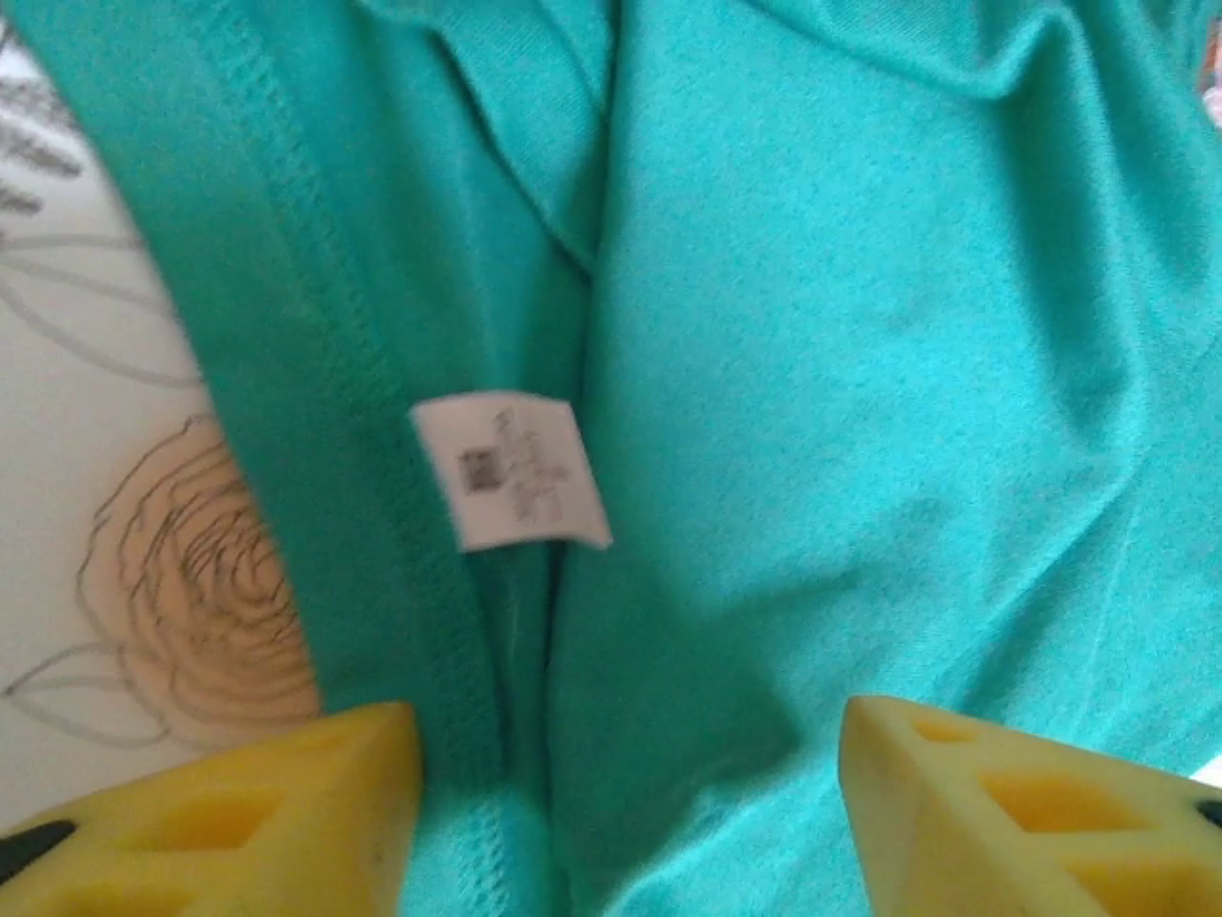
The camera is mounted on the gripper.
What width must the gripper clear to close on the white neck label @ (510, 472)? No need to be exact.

Close to 19 millimetres.

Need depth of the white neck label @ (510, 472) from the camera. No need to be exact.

Around 97 millimetres.

